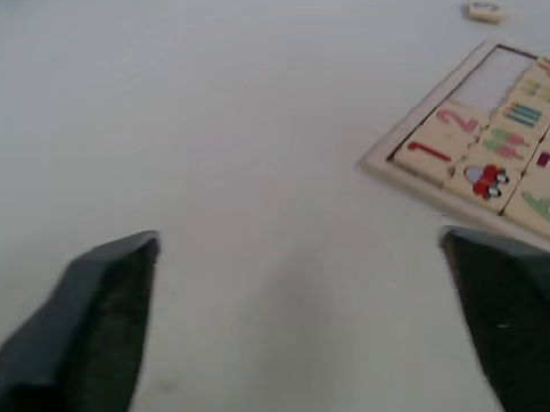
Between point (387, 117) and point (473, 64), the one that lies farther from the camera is point (473, 64).
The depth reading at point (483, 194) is 20.4 centimetres.
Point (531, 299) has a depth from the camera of 7.2 centimetres.
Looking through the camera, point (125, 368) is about 7.7 centimetres away.
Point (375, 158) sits 22.1 centimetres from the camera.
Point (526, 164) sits 22.4 centimetres from the camera.
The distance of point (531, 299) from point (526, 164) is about 17.7 centimetres.
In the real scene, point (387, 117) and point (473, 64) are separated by 9.9 centimetres, point to point.
